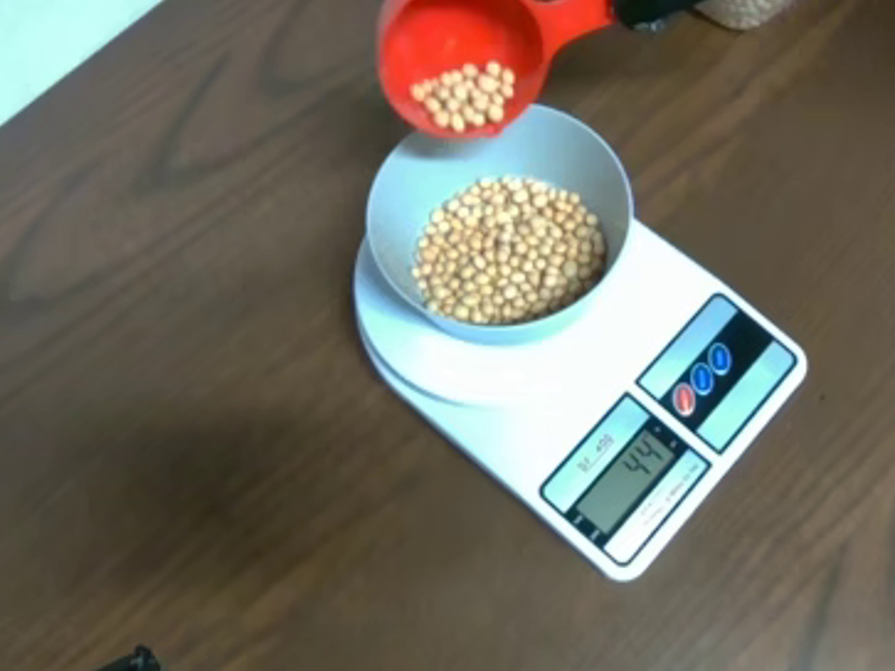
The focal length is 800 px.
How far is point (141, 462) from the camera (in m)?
0.416
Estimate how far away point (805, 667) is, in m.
0.377
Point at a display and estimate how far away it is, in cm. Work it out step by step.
Position in the image: (642, 465)
Opposite edges: (592, 520), (661, 442)
Size in the image = sqrt((661 - 592)**2 + (520 - 442)**2) = 104 px
Physical size ~ 5.1 cm
Distance from the camera = focal length * physical size / size in the image = 800 * 5.1 / 104 = 39.2 cm
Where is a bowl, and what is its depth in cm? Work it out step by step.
Position in the image: (548, 149)
Opposite edges: (376, 259), (631, 201)
Size in the image = sqrt((631 - 376)**2 + (259 - 201)**2) = 262 px
Physical size ~ 12.1 cm
Distance from the camera = focal length * physical size / size in the image = 800 * 12.1 / 262 = 36.9 cm
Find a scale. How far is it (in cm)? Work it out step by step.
Position in the image: (607, 415)
Opposite edges: (465, 453), (654, 232)
Size in the image = sqrt((654 - 465)**2 + (453 - 232)**2) = 291 px
Physical size ~ 15.5 cm
Distance from the camera = focal length * physical size / size in the image = 800 * 15.5 / 291 = 42.6 cm
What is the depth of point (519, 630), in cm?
38.5
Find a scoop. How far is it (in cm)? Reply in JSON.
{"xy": [449, 25], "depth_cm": 31.1}
